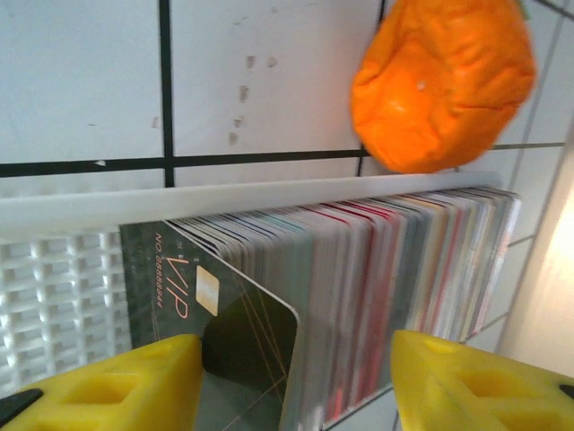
Operator: What 3D move, in the hand's own frame, puts the fingertips on the white slotted tray at (55, 287)? In centimetres, please.
Robot: 7.8cm to the left, 0.1cm up, 2.5cm forward
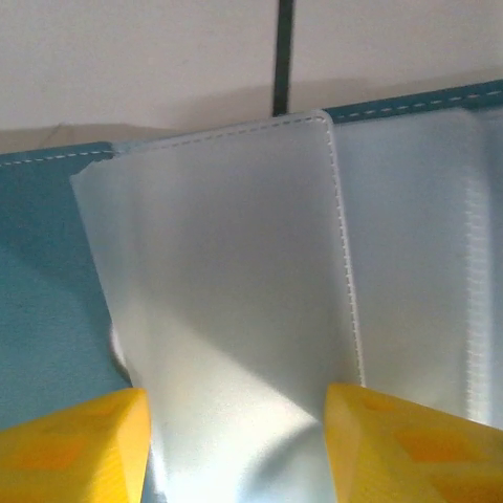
Operator: What 3D move, in the hand's own frame, puts the fingertips on the card holder at (18, 272)? In centimetres, please.
Robot: 5.8cm to the left, 1.9cm up, 2.9cm forward
